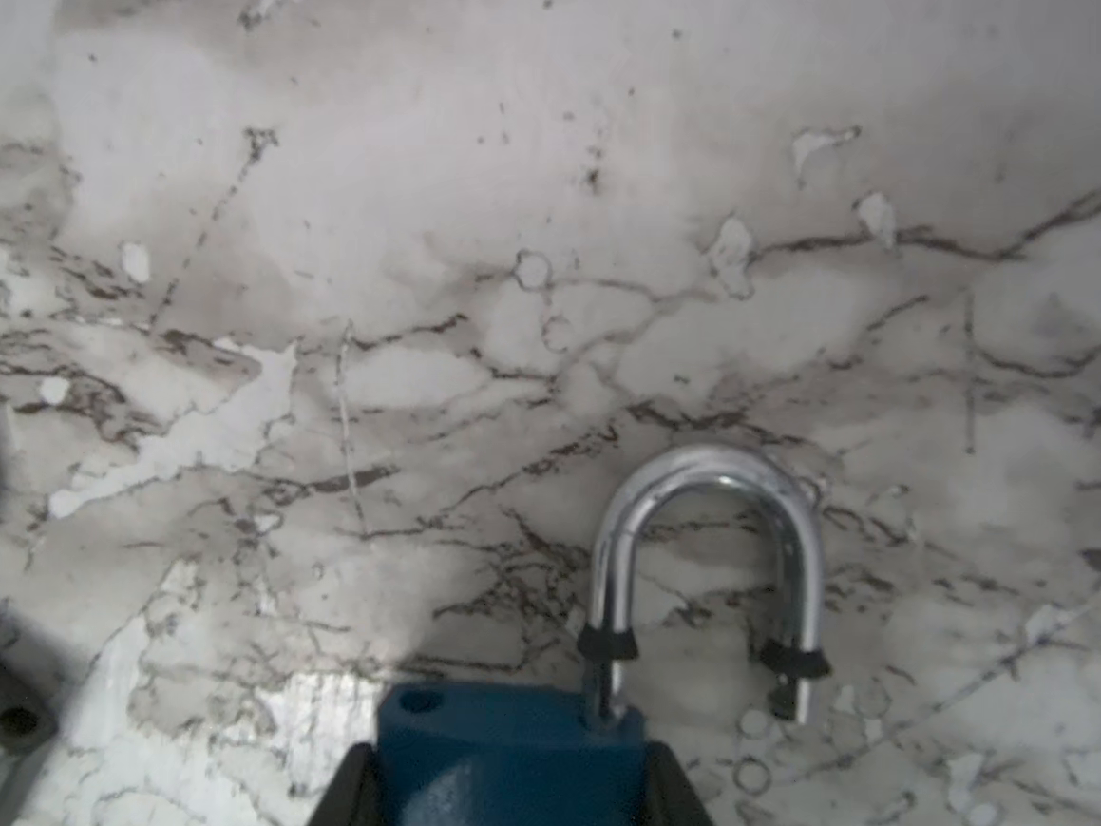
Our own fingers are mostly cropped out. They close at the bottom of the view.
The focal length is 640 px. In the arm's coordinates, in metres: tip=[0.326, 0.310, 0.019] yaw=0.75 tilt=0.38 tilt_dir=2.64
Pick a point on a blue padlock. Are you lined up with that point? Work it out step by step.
Blue padlock: at (512, 768)
Spot straight below the gripper: (513, 782)
Gap right in the picture ≈ 0.001 m
Gap up in the picture ≈ 0.010 m
Picture right, in the arm's axes = (cos(yaw), sin(yaw)) = (cos(0.75), sin(0.75)) = (0.732, 0.682)
Picture up, in the arm's axes = (-sin(yaw), cos(yaw)) = (-0.682, 0.732)
Move = gap right · picture right + gap up · picture up = 0.001 · (0.732, 0.682) + 0.010 · (-0.682, 0.732) = (-0.006, 0.008) m
Target = tip + move = (0.326, 0.310) + (-0.006, 0.008) = (0.320, 0.318) m
Length of the move = √((-0.006)² + 0.008²) = 0.010 m
Lined up (within 0.02 m)? 0.010 < 0.02, so yes
